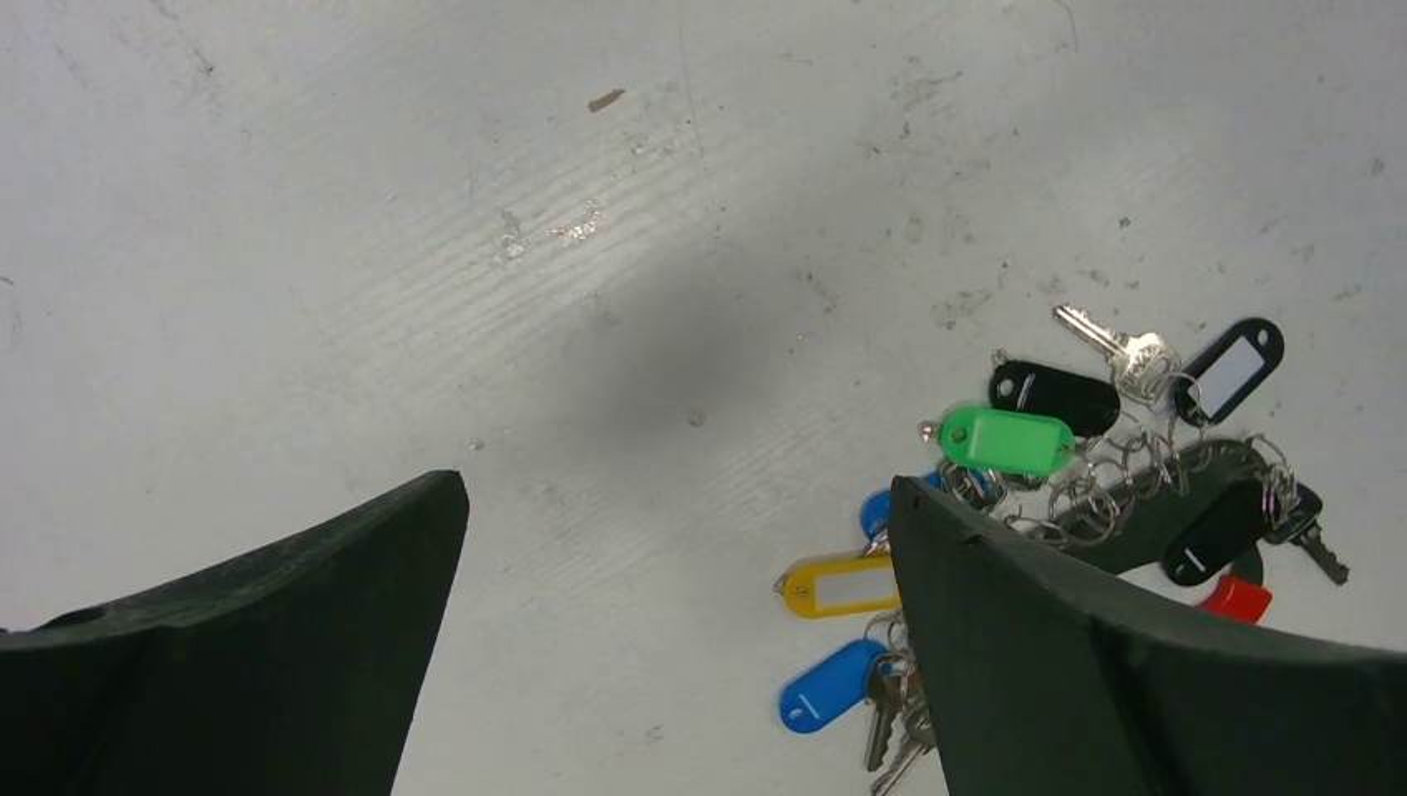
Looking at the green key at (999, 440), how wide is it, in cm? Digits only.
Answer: 2.2
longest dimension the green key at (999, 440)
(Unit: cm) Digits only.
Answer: 5.0
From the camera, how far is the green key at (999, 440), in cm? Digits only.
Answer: 25.6
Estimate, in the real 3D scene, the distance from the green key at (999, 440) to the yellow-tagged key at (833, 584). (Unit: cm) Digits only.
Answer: 8.0
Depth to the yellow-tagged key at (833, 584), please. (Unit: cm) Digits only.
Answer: 27.0
